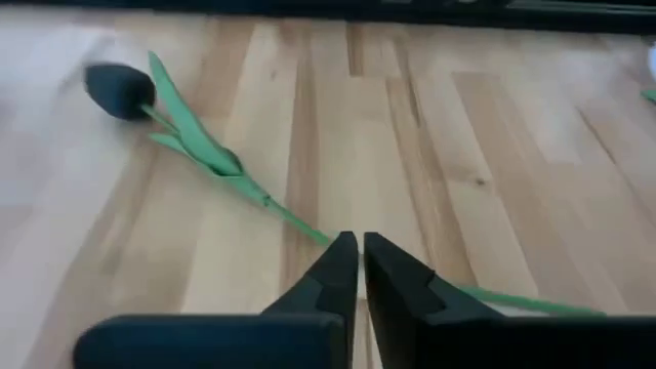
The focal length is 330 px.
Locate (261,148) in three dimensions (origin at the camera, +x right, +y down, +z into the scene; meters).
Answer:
(-0.045, -0.026, 0.217)

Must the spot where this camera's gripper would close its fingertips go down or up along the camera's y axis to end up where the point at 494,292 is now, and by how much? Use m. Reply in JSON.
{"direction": "down", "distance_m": 0.033}

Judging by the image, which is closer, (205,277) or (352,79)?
(205,277)

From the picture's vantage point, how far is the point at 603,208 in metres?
0.201

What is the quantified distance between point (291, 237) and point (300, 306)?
0.119 meters

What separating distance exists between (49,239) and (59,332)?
0.053 m

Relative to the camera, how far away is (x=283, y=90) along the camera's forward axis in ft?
0.838

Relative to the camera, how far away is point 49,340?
0.461 feet

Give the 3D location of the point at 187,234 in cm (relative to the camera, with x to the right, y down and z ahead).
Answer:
(-7.6, 2.5, 17.5)

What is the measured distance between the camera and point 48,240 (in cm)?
16.9

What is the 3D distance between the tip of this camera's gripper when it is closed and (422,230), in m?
0.086

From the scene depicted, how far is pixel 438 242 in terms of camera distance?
0.591 ft

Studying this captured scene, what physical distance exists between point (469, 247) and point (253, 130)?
154 millimetres

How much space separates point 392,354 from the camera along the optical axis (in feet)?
0.245

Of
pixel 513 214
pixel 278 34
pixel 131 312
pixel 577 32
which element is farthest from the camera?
pixel 577 32

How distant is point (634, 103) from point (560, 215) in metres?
0.158

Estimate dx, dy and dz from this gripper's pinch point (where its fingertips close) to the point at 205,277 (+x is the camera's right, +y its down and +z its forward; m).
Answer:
(-0.071, 0.025, 0.052)

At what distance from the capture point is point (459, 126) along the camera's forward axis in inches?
9.47

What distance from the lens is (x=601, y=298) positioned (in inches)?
6.49

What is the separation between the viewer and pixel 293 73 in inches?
10.65

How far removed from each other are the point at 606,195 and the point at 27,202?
343mm

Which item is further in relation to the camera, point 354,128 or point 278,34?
point 278,34

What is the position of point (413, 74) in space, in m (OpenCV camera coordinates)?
(0.069, -0.095, 0.278)

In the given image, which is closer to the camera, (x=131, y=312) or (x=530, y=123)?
(x=131, y=312)

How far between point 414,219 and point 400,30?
0.715 feet

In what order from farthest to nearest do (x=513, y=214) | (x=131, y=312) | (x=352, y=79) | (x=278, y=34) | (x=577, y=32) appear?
(x=577, y=32) → (x=278, y=34) → (x=352, y=79) → (x=513, y=214) → (x=131, y=312)

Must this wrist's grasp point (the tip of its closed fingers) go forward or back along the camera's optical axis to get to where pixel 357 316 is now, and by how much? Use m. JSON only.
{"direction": "forward", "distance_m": 0.045}
